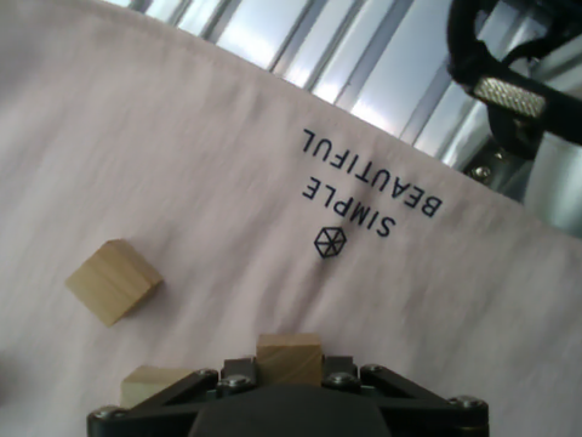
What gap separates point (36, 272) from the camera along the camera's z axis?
287 mm

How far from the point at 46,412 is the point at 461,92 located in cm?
27.5

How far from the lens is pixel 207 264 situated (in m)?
0.289

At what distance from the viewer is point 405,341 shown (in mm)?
289

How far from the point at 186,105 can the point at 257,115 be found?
0.038 meters

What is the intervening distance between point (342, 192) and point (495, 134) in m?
0.079

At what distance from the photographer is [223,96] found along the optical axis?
0.287m

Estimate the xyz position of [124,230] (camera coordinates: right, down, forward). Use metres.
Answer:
(-0.087, 0.006, 0.288)

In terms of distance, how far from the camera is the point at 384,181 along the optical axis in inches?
11.29

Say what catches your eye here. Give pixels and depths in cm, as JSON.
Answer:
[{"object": "pink cloth", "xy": [149, 147], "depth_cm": 28.9}]

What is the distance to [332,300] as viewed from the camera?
289 mm

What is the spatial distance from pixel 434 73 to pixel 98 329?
0.734ft

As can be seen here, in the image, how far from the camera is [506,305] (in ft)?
0.951

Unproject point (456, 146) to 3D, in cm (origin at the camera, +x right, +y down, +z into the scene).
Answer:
(8.9, -3.9, 29.4)

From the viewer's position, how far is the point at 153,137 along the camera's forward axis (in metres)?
0.289
